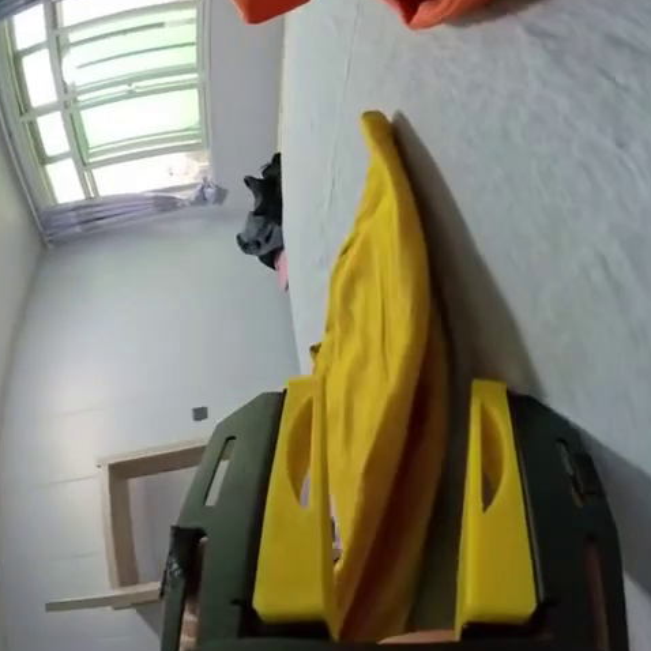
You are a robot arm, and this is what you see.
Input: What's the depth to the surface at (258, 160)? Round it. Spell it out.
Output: four hundred ninety-five centimetres
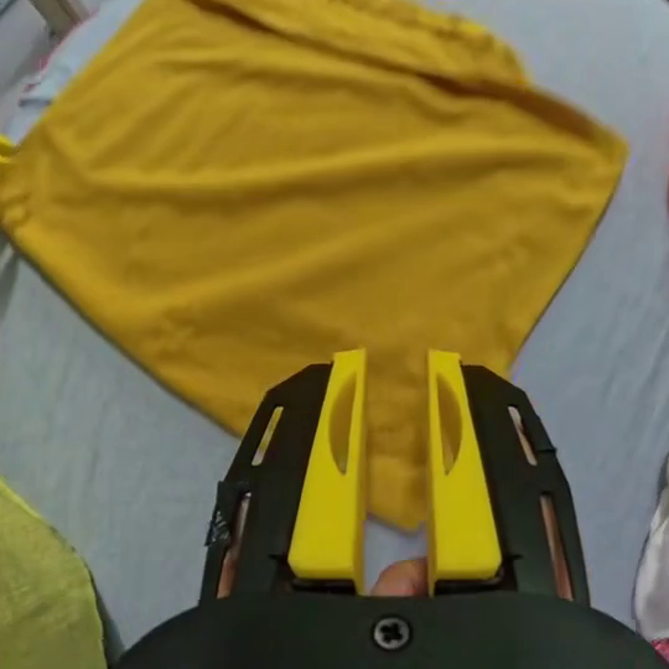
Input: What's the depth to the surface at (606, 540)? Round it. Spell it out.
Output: twenty-eight centimetres
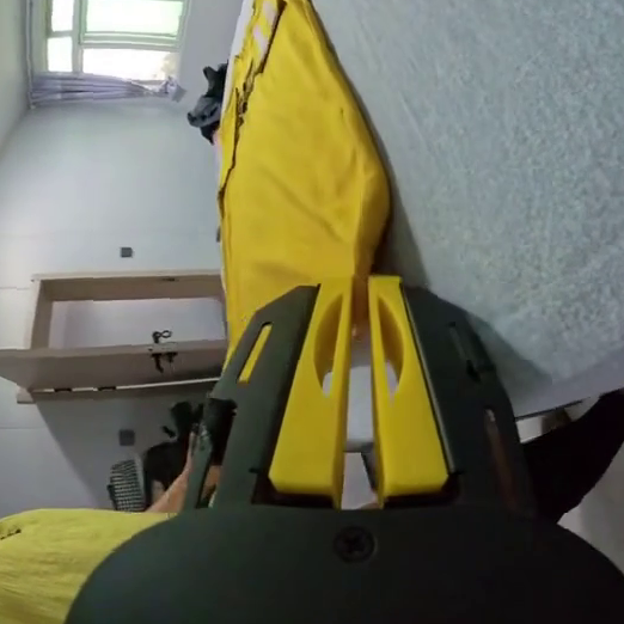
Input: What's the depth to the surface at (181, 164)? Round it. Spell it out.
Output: four hundred twenty-eight centimetres
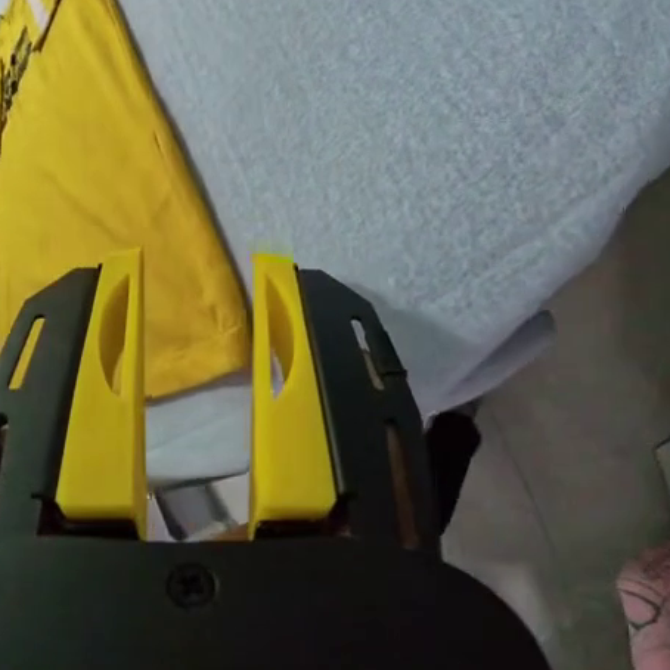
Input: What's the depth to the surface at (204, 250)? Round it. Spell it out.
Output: twenty-eight centimetres
